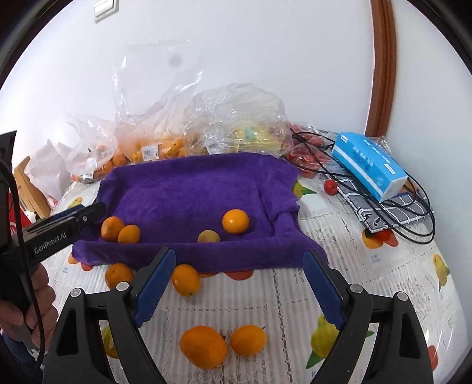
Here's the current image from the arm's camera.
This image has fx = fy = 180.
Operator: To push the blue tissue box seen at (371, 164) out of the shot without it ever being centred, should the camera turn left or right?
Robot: left
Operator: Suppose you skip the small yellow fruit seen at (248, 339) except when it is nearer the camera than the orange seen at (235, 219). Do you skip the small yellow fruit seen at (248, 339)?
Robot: no
